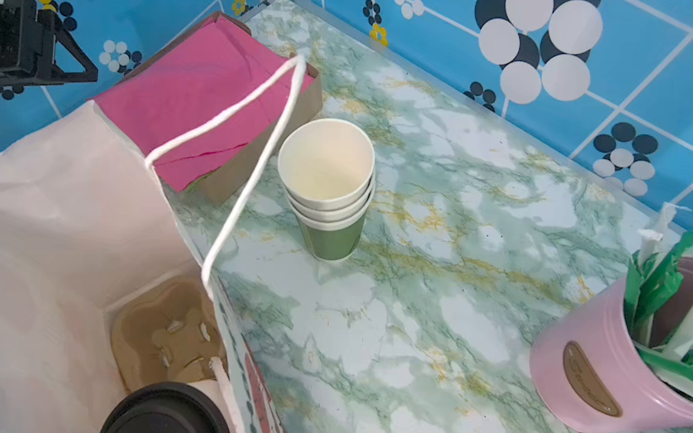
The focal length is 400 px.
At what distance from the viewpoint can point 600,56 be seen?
0.487 meters

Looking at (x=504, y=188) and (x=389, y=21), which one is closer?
(x=504, y=188)

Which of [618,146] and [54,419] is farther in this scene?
[618,146]

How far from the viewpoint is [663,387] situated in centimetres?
26.8

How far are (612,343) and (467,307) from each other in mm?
164

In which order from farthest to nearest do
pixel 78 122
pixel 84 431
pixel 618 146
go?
pixel 618 146 > pixel 84 431 > pixel 78 122

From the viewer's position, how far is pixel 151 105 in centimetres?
49.9

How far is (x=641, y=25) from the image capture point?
0.445m

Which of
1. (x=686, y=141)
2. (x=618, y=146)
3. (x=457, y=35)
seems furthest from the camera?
(x=457, y=35)

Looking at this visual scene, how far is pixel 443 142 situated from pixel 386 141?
3.00 inches

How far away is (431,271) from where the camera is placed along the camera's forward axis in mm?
468

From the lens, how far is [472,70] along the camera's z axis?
60.9 centimetres

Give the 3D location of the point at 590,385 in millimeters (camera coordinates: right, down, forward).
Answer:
(189, 124, 323)

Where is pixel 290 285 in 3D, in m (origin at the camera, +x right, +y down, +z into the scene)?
(-0.064, 0.074, 0.452)

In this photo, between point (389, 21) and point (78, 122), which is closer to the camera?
point (78, 122)

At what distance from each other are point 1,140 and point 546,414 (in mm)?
754

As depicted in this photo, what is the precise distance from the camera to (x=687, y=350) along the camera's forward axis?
0.894 feet

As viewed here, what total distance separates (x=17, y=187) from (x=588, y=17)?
55.1 cm

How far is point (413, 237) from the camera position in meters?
0.489

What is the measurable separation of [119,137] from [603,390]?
0.376 m

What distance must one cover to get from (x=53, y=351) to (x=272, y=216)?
0.276 meters

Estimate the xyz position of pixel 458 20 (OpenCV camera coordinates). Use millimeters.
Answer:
(150, -248, 580)

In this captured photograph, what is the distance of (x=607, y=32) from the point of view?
468 millimetres
